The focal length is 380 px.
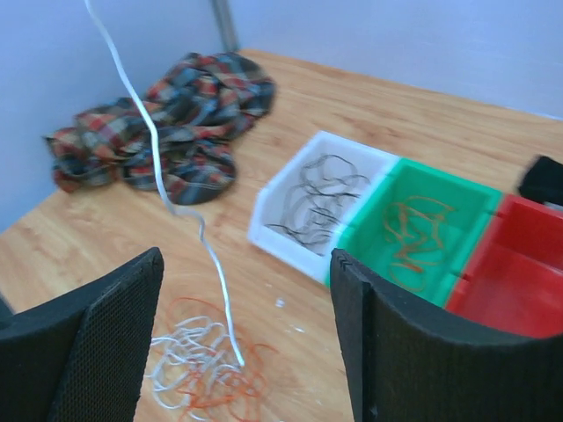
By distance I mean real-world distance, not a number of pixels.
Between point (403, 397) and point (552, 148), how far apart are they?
24.30 inches

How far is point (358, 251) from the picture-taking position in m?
0.46

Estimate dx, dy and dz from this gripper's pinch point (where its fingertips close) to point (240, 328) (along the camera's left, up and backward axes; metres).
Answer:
(0.036, -0.122, -0.302)

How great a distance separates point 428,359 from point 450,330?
10mm

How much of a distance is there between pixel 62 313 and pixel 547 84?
2.249 ft

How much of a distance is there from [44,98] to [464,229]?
692 millimetres

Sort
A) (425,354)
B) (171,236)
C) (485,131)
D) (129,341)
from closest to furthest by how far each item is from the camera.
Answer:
(425,354), (129,341), (171,236), (485,131)

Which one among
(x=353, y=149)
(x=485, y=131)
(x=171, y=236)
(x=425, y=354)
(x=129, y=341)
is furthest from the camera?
(x=485, y=131)

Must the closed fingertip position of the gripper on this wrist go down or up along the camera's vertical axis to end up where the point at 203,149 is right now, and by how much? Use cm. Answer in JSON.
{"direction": "up", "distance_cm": 12.0}

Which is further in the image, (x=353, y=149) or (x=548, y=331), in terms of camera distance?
(x=353, y=149)

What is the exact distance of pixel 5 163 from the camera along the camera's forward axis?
623 mm

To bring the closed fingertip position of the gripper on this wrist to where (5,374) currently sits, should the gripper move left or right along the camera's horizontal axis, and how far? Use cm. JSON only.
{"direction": "left", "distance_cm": 2.8}

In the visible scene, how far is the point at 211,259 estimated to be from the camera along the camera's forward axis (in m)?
0.52

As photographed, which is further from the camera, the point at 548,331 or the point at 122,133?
the point at 122,133

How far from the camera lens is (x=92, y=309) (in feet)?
0.28

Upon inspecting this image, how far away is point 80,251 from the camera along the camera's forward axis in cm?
56.7

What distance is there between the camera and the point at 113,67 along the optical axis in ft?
2.31

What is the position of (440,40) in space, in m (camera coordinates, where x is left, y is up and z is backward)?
(-0.254, 0.274, -0.615)

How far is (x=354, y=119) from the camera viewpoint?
666mm

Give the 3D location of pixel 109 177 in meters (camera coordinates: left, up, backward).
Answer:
(0.300, 0.059, -0.641)

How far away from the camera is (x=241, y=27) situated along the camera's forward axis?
86.6 centimetres

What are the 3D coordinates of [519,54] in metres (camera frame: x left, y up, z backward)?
(-0.345, 0.227, -0.562)

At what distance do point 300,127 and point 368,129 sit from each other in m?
0.12

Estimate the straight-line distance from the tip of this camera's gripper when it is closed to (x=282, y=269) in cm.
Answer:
35.1

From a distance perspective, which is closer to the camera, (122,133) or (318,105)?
(122,133)

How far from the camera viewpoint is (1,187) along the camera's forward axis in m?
0.63
